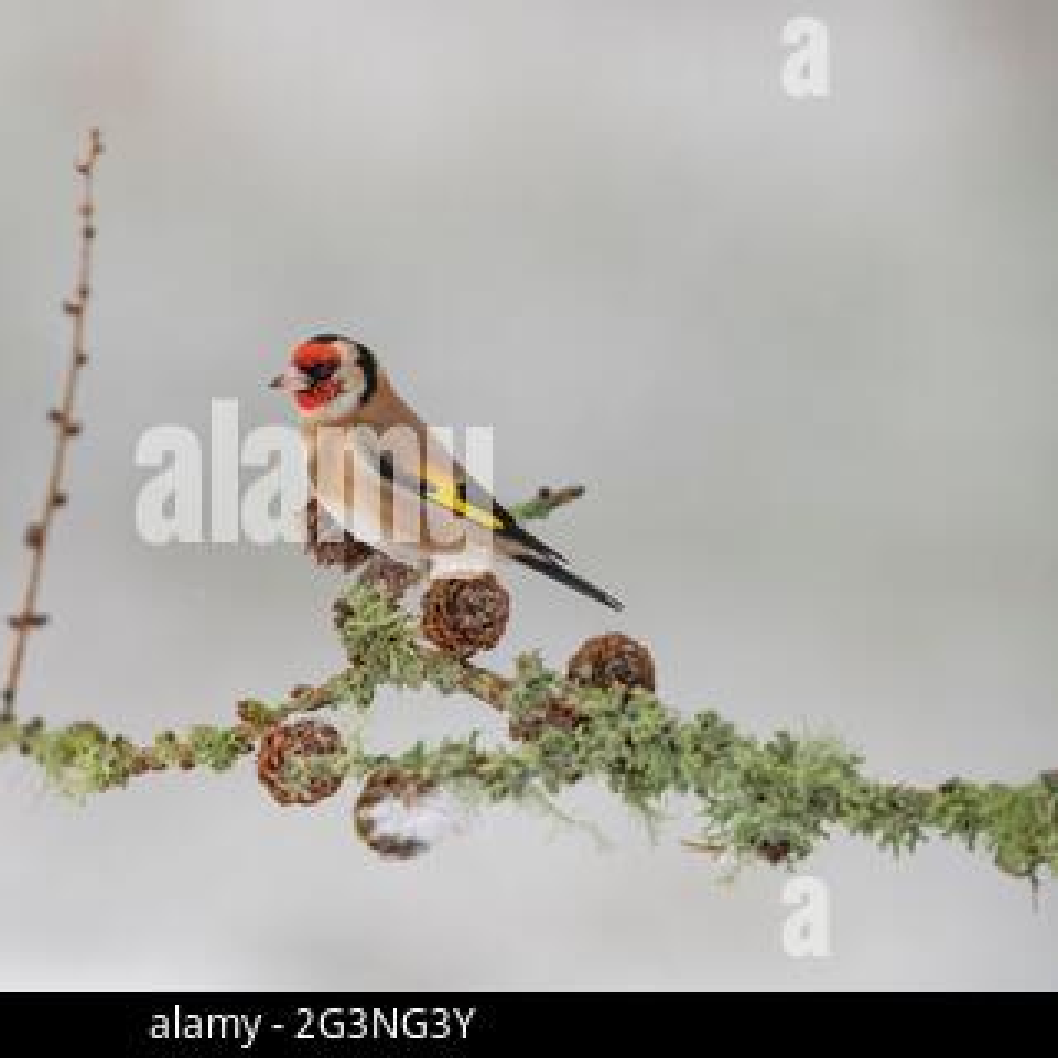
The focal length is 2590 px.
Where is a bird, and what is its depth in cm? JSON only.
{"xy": [401, 474], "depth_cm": 78.3}
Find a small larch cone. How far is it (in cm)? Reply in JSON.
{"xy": [405, 814], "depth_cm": 64.9}
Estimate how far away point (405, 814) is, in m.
0.65
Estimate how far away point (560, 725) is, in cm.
66.7
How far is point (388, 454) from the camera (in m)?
0.79
